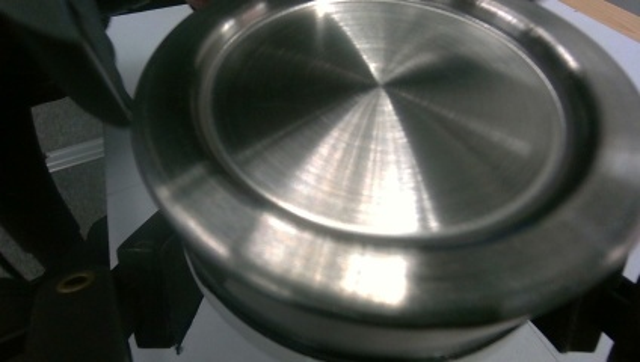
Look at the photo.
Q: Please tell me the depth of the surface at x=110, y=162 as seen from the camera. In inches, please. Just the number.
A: 9.6
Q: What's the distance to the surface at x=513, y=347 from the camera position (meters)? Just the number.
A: 0.165
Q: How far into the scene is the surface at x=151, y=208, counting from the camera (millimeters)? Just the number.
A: 218
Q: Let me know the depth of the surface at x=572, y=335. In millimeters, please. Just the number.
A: 74
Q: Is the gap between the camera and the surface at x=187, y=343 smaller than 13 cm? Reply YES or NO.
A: NO
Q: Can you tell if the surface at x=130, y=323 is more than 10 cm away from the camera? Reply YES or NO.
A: NO
